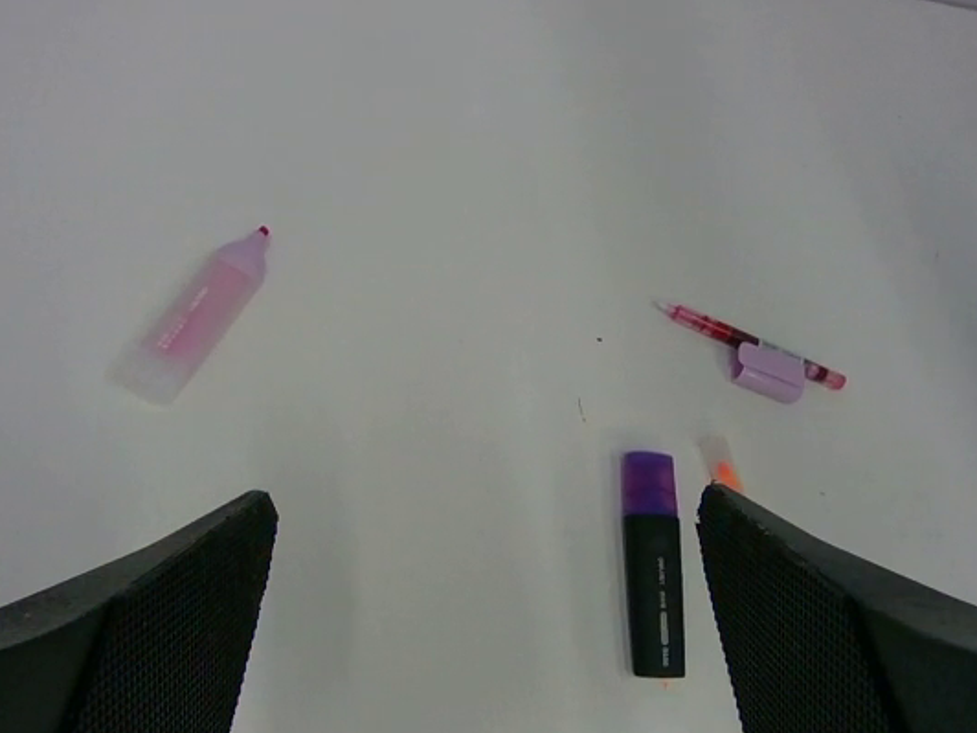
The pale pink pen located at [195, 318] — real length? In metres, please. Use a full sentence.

The overall length of the pale pink pen located at [195, 318] works out to 0.100 m.

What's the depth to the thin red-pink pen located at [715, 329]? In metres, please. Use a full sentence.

The distance from the camera to the thin red-pink pen located at [715, 329] is 0.408 m.

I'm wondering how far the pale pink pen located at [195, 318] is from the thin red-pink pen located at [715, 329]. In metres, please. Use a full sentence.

distance from the thin red-pink pen located at [715, 329] to the pale pink pen located at [195, 318] is roughly 0.274 m

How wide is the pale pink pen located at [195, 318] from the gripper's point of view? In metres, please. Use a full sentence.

From the image, the width of the pale pink pen located at [195, 318] is estimated at 0.029 m.

